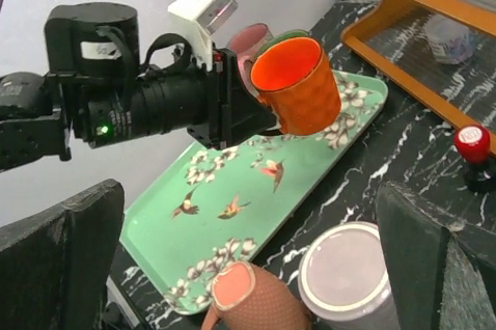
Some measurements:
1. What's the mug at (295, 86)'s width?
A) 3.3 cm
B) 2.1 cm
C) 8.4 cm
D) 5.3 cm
C)
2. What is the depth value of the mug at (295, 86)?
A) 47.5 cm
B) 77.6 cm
A)
